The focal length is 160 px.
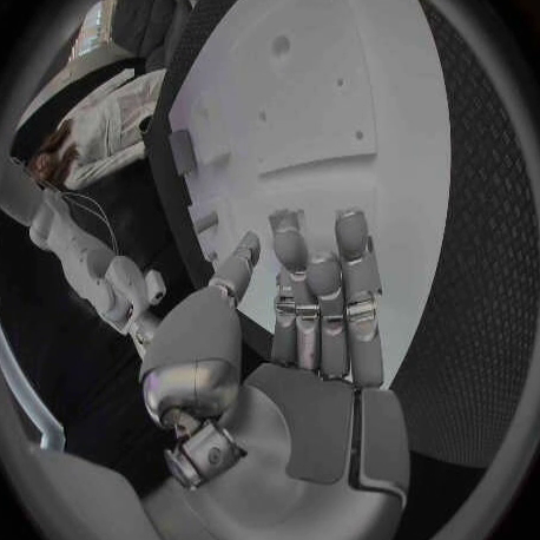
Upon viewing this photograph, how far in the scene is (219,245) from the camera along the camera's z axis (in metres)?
0.265

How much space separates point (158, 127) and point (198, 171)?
0.239 m

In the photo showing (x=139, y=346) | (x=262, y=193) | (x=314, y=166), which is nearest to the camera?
(x=314, y=166)

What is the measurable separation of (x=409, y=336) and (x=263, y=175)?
0.191 m

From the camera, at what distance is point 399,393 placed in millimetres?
144

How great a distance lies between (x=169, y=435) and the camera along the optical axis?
55.6 centimetres

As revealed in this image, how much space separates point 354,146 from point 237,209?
6.16 inches

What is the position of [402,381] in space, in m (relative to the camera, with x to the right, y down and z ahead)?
(0.159, 0.105, 0.134)

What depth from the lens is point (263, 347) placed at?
1.316 ft

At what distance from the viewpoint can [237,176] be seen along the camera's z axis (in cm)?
17.9

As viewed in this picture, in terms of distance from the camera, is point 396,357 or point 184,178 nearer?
point 396,357

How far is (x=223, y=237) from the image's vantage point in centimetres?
24.4

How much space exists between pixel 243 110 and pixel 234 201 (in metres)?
0.096

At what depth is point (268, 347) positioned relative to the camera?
377 mm

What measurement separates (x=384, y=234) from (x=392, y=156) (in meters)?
0.045

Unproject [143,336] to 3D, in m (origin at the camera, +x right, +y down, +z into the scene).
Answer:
(-0.228, 0.095, 0.225)

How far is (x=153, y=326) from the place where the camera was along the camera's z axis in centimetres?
24.0

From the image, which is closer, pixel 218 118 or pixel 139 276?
pixel 218 118

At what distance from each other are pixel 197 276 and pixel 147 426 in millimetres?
823

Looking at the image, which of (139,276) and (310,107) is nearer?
(310,107)

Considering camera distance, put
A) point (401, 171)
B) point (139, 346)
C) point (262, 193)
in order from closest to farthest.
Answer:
1. point (401, 171)
2. point (262, 193)
3. point (139, 346)

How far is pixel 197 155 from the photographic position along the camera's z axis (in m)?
0.213

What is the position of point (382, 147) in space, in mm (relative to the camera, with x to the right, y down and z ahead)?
(72, -63, 76)
